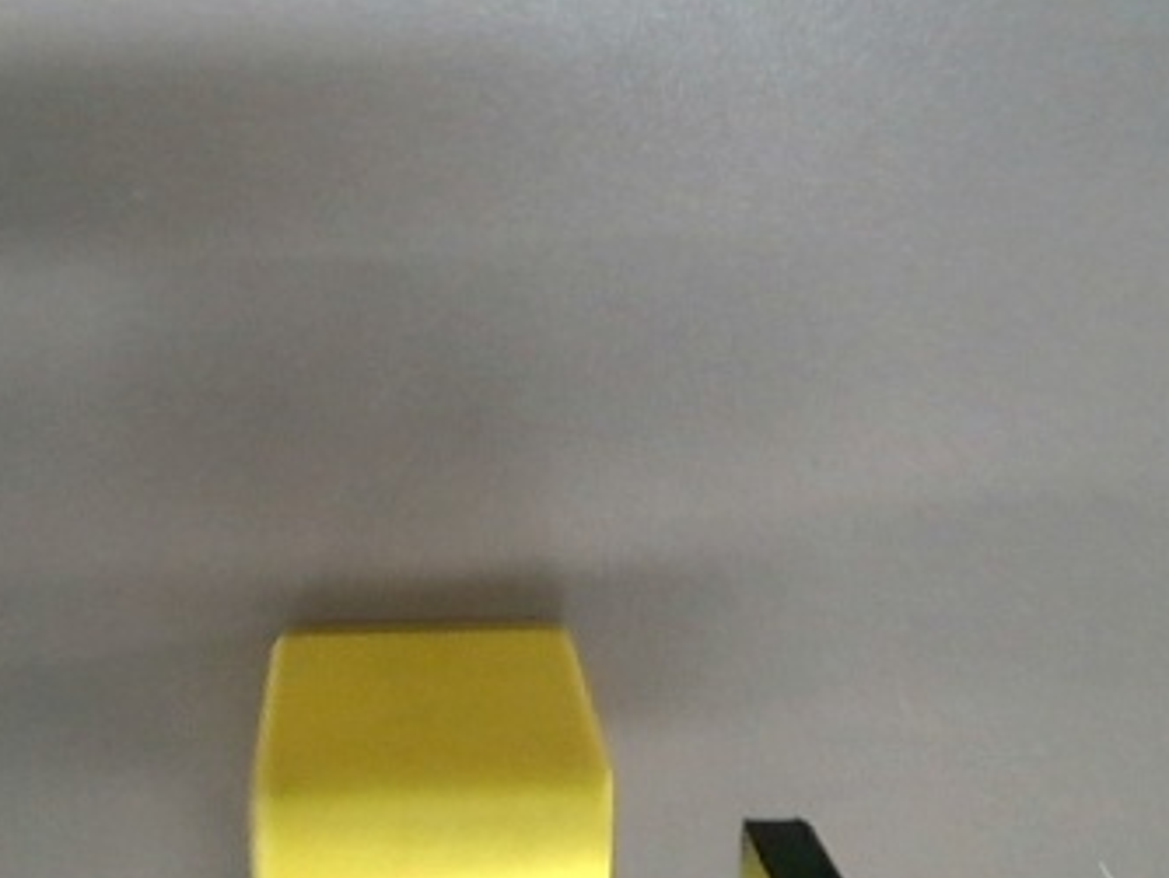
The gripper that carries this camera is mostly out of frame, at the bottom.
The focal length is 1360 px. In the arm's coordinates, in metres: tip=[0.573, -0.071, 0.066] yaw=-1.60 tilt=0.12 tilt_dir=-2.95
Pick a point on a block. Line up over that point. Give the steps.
Block: at (432, 841)
Going straight down, the gripper lands at: (347, 737)
Error right in the image ≈ 0.011 m
Error up in the image ≈ -0.010 m
Image right, in the arm's axes = (cos(yaw), sin(yaw)) = (cos(-1.60), sin(-1.60)) = (-0.029, -1.000)
Image up, in the arm's axes = (-sin(yaw), cos(yaw)) = (1.000, -0.029)
Move = error right × image right + error up × image up = 0.011 × (-0.029, -1.000) + (-0.010) × (1.000, -0.029) = (-0.010, -0.011) m
Goal = tip + move = (0.573, -0.071) + (-0.010, -0.011) = (0.563, -0.082) m
Length of the move = √((-0.010)² + (-0.011)²) = 0.015 m
Lined up before the move (within 0.02 m)? 0.015 < 0.02, so yes
